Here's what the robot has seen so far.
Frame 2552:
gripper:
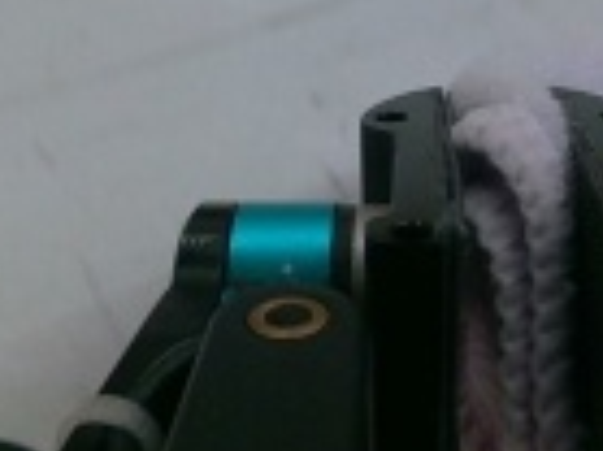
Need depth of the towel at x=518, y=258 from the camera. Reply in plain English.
Looks like 8.8 cm.
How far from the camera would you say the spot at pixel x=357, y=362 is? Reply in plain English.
6.6 cm or so.
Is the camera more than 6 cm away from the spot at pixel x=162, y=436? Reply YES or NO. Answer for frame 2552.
YES
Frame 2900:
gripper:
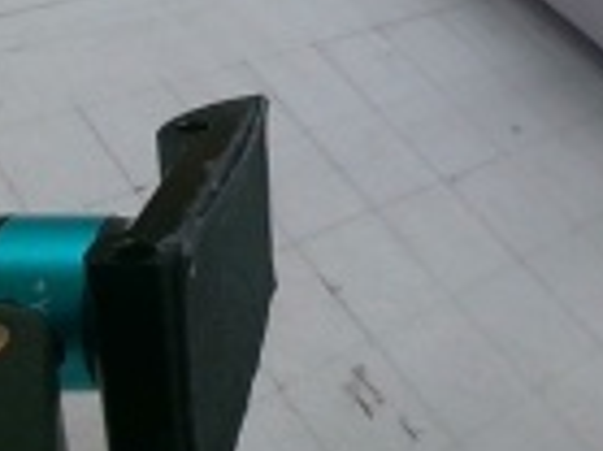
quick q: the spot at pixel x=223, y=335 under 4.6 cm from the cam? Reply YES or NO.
NO
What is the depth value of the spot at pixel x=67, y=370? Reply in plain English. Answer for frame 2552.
That's 12.9 cm.
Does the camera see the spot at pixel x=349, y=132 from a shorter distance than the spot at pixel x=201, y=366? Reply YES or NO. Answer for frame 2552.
NO
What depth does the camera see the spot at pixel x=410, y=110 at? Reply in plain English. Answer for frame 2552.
Looks like 9.7 cm.
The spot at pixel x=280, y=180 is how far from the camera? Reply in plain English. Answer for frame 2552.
That's 14.8 cm.
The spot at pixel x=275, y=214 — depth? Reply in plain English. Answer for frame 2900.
Approximately 18.2 cm.
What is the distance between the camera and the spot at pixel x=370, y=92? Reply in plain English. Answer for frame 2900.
About 21.2 cm from the camera.
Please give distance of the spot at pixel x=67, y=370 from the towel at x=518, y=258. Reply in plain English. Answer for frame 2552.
Around 6.6 cm.
